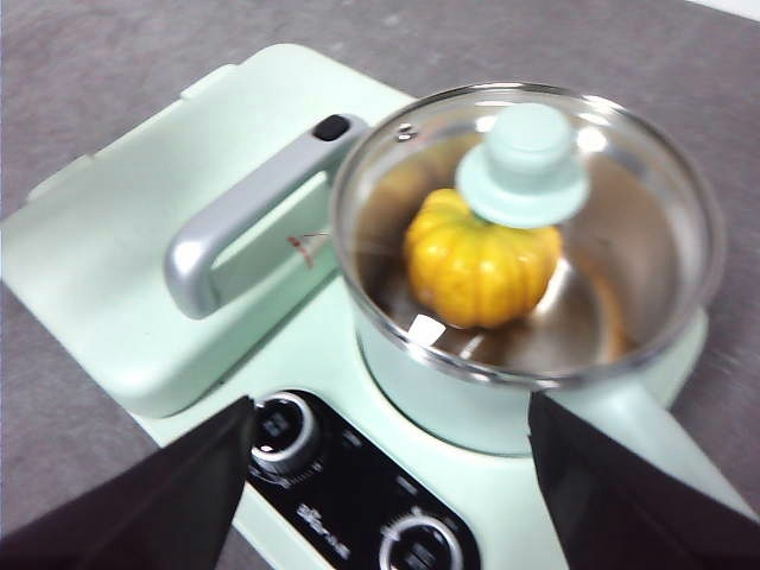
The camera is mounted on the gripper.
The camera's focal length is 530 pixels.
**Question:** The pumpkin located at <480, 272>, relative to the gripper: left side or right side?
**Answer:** right

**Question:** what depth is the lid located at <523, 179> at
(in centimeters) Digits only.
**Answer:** 19.3

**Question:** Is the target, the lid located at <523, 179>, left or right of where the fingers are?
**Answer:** right

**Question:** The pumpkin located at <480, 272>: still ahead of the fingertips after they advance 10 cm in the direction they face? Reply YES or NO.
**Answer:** YES

